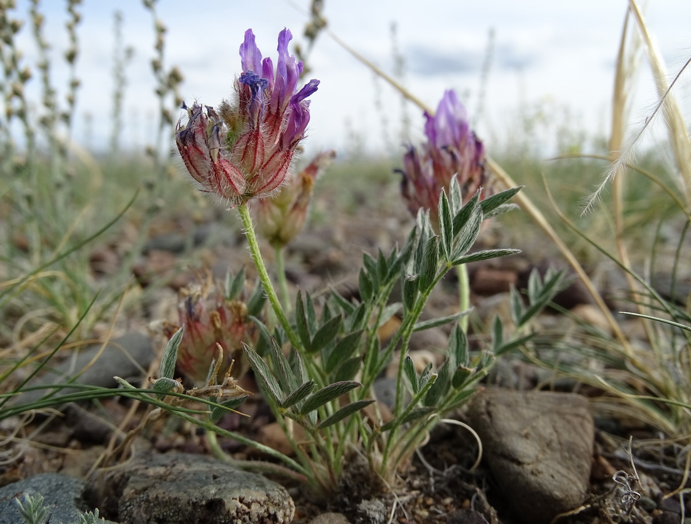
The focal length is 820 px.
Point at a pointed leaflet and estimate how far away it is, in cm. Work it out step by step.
Location: (446, 226)
Opposite edges: (442, 190), (448, 261)
Size in the image = √((448 - 442)² + (261 - 190)²) = 71 px
Real size ≈ 1.3 cm
Depth = focal length · real size / size in the image = 820 · 1.3 / 71 = 15.0 cm
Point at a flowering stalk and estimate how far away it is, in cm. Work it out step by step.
Location: (442, 166)
Opposite edges: (444, 94), (463, 326)
Size in the image = √((463 - 444)² + (326 - 94)²) = 233 px
Real size ≈ 5.3 cm
Depth = focal length · real size / size in the image = 820 · 5.3 / 233 = 18.7 cm
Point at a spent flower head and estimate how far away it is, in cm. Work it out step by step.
Location: (249, 127)
Opposite edges: (210, 192), (291, 36)
Size in the image = √((291 - 210)² + (192 - 36)²) = 176 px
Real size ≈ 3.2 cm
Depth = focal length · real size / size in the image = 820 · 3.2 / 176 = 14.9 cm
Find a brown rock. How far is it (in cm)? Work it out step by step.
Location: (492, 281)
Opposite edges: (470, 283), (517, 278)
Size in the image = √((517 - 470)² + (283 - 278)²) = 47 px
Real size ≈ 1.8 cm
Depth = focal length · real size / size in the image = 820 · 1.8 / 47 = 31.4 cm
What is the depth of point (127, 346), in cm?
22.6
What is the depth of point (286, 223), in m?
0.187
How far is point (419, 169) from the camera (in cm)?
18.6
